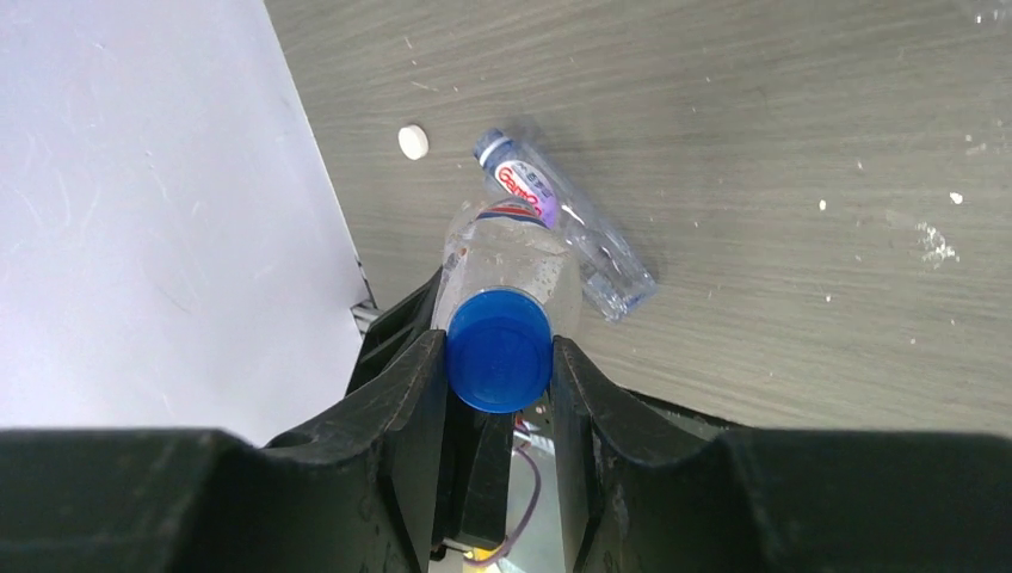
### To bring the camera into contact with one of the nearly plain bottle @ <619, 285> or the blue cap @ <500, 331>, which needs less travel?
the blue cap

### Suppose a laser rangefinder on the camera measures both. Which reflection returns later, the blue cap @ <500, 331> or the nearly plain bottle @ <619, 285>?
the nearly plain bottle

